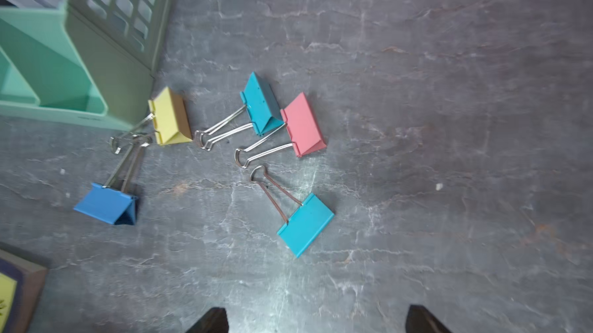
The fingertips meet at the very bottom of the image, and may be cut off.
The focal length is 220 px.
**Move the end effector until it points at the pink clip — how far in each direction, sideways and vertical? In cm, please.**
1.2 centimeters to the left and 4.6 centimeters up

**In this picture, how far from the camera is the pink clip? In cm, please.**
Approx. 22.6 centimeters

